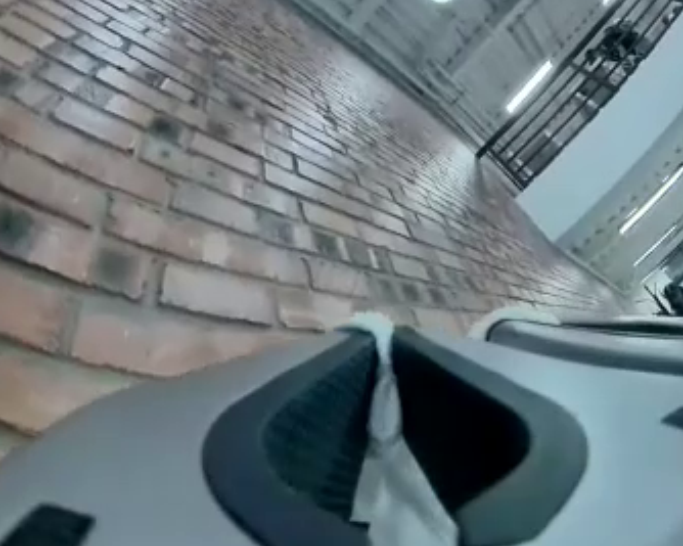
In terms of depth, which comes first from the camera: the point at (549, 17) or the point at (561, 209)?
The point at (561, 209)
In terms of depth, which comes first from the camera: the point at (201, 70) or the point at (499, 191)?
The point at (201, 70)
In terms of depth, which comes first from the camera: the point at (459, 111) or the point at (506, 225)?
The point at (506, 225)
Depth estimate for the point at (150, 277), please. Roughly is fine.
1 foot
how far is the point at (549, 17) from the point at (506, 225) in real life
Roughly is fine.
17 feet
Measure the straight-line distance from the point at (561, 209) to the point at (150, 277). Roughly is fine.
10 feet
